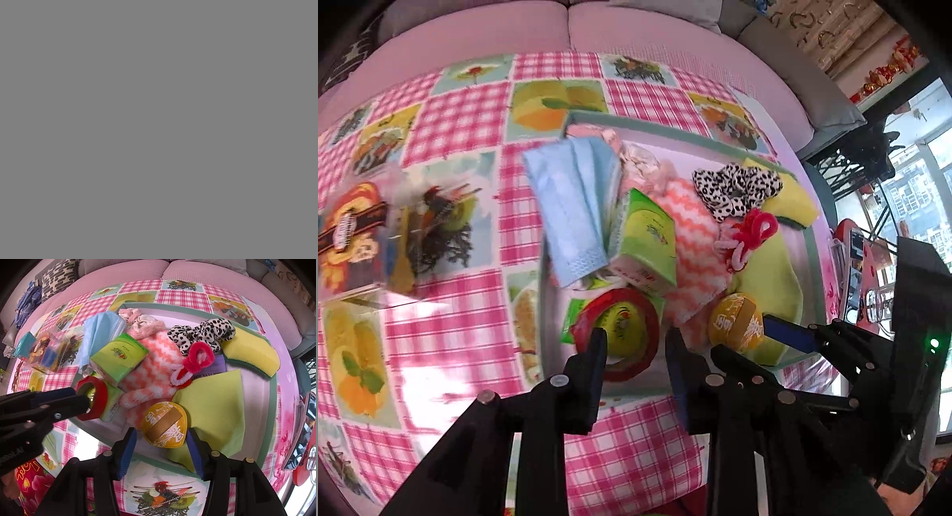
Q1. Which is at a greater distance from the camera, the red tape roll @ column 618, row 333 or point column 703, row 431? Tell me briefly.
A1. That's the red tape roll @ column 618, row 333.

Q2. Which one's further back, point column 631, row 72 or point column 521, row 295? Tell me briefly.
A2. Point column 631, row 72 is the farther one.

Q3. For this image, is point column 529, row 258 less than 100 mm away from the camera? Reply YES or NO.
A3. NO.

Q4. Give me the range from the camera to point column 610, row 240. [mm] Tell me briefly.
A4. I'd say 145 mm.

